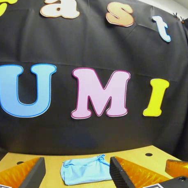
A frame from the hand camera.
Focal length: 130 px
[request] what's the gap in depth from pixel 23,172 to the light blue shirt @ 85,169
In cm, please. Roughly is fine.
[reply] 54 cm.
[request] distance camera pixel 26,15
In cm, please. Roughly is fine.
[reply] Approximately 58 cm.
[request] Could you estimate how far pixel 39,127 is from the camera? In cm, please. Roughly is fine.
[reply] 67 cm or so.
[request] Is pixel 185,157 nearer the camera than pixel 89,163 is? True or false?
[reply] false
